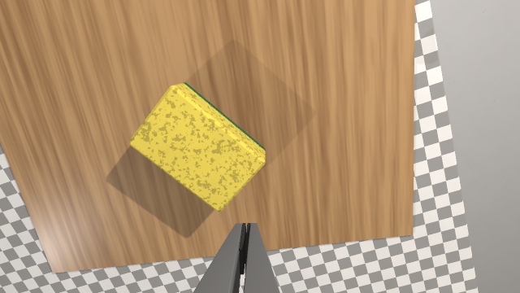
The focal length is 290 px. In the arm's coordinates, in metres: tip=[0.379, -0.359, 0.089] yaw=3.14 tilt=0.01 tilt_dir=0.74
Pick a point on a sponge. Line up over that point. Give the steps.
Sponge: pixel (198, 146)
Spot straight below the gripper: (254, 171)
Offset right in the image ≈ -0.039 m
Offset up in the image ≈ 0.033 m
Image right, in the arm's axes = (cos(yaw), sin(yaw)) = (cos(3.14), sin(3.14)) = (-1.000, 0.002)
Image up, in the arm's axes = (-sin(yaw), cos(yaw)) = (-0.002, -1.000)
Move = offset right × image right + offset up × image up = -0.039 × (-1.000, 0.002) + 0.033 × (-0.002, -1.000) = (0.039, -0.033) m
Goal = tip + move = (0.379, -0.359) + (0.039, -0.033) = (0.418, -0.392) m
Length of the move = √(0.039² + (-0.033)²) = 0.051 m
Lined up before the move (within 0.02 m)? 0.051 ≥ 0.02, so no
